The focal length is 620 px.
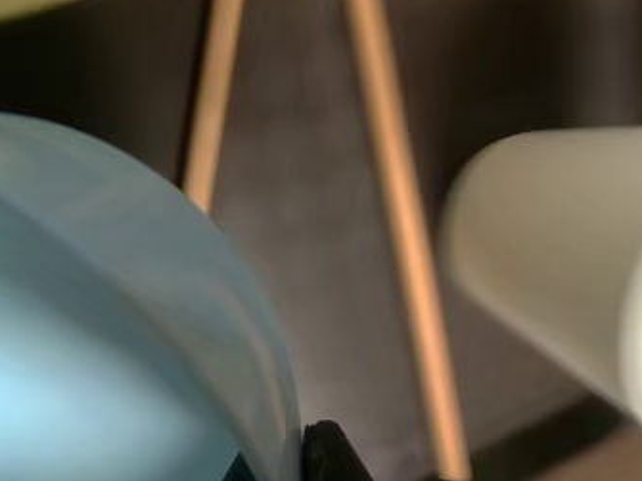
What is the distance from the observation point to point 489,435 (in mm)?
235

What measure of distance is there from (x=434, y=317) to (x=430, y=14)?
0.311 feet

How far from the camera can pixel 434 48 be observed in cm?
18.6

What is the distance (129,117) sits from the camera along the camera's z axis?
0.15m

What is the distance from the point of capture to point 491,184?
18.1 centimetres

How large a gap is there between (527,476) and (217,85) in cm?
19.3

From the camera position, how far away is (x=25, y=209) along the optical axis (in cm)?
11.7

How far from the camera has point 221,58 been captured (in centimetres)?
16.0

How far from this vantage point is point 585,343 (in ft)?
0.46

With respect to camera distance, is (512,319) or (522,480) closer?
(512,319)

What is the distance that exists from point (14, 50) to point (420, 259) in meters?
0.13

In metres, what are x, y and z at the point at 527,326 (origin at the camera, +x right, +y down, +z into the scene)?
(0.055, 0.023, 0.168)

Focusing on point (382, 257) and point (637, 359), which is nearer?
point (637, 359)

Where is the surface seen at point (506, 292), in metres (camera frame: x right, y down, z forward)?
(0.050, 0.014, 0.171)

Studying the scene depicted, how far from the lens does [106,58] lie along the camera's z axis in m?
0.15

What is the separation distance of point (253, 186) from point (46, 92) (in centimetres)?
5.8

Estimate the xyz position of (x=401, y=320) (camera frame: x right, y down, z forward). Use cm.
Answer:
(2.6, 2.6, 20.5)

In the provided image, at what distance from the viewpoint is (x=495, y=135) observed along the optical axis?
0.20 m

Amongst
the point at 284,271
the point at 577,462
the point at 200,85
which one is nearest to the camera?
the point at 200,85

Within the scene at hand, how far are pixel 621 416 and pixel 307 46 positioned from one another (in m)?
0.20

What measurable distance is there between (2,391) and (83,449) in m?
0.02

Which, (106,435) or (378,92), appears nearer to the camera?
(106,435)

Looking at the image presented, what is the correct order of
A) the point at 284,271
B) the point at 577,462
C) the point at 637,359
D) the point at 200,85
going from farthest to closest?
the point at 577,462, the point at 284,271, the point at 200,85, the point at 637,359
